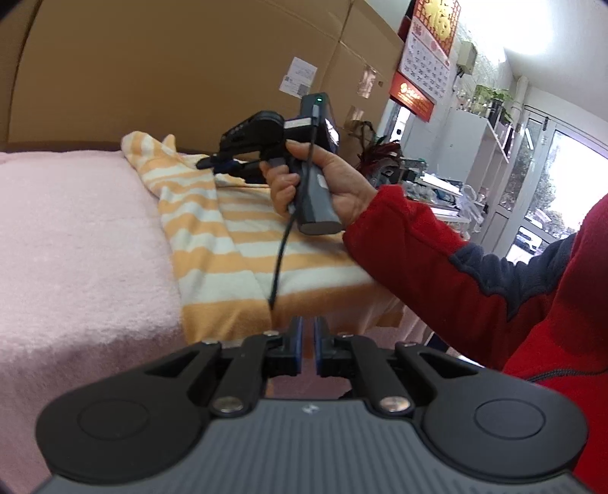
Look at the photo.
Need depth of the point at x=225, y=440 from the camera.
roughly 0.047 m
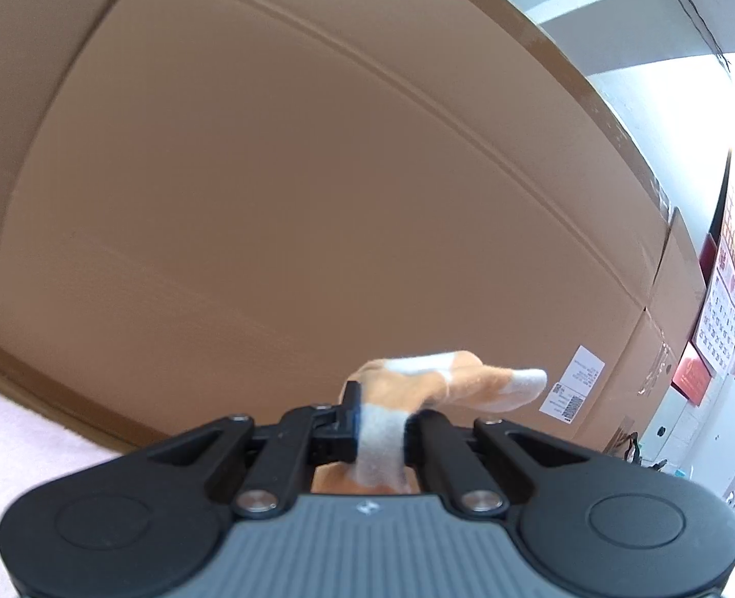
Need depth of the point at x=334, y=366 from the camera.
roughly 0.313 m
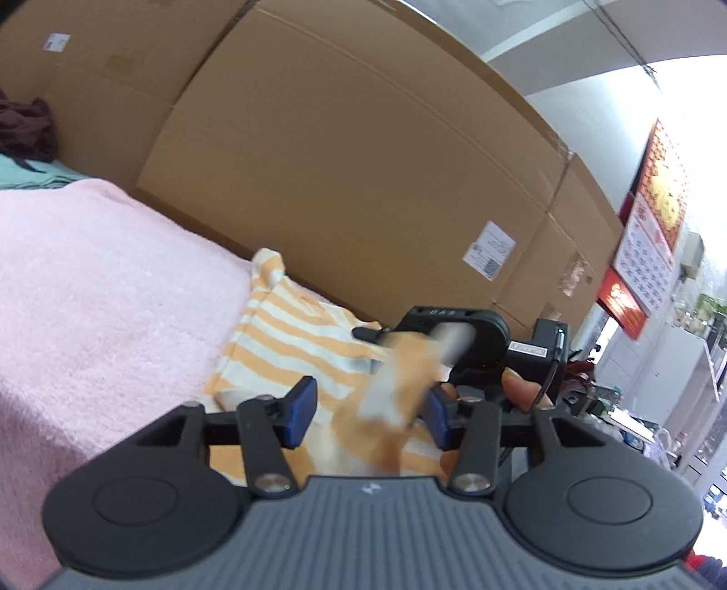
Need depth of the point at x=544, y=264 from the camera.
roughly 0.641 m
